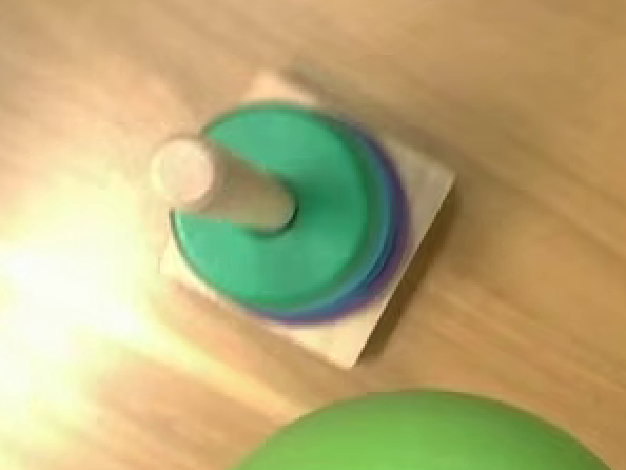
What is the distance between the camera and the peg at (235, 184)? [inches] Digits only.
6.1
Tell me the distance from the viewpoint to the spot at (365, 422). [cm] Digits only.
8.0
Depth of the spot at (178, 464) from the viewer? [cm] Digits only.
33.4
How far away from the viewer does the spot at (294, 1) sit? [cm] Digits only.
33.1
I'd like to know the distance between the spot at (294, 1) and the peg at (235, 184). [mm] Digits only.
194
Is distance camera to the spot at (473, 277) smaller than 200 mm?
no
